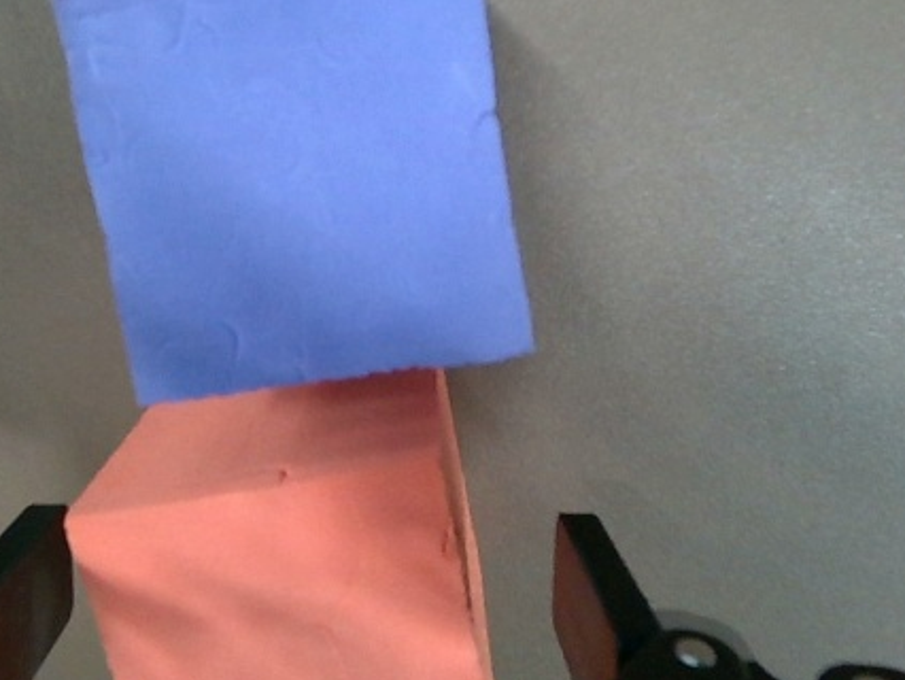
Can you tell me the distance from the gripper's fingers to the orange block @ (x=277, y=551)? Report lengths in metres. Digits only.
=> 0.041
